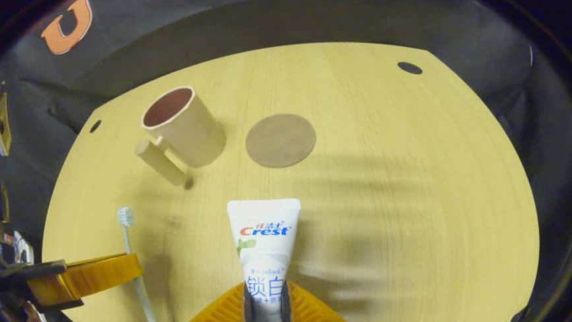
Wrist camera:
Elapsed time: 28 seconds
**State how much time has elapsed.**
28 seconds have elapsed.

**What's the distance from my viewpoint to the toothpaste located at (264, 242)?**
12.0cm

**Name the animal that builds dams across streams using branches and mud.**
The beaver

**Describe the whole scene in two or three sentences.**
A light wooden tabletop holds a mug with a large handle, a round flat brown disc and a toothbrush. A gripper with orange fingers is at the bottom of the view, with a white Crest toothpaste tube at its fingers. Dark material surrounds the table.

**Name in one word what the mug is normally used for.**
Drinking

**What's the distance to the desktop located at (408, 215) from the camera position?**
19.5cm

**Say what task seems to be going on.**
Handling or tidying toothbrushing items

**Am I right that pixel (141, 62) is closer to the camera than pixel (145, 116), or not? (yes/no)**
no

